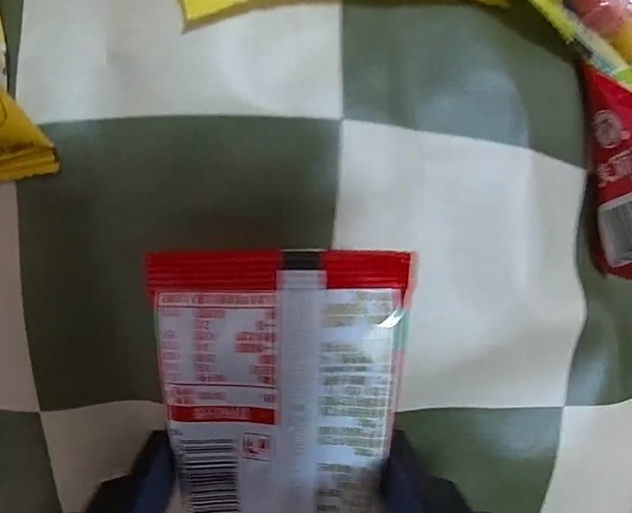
red packet (x, y) - <278, 439>
checked cloth (x, y) - <450, 76>
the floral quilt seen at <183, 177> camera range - floral quilt not found
range to the spot at <213, 55> - 4.1 inches
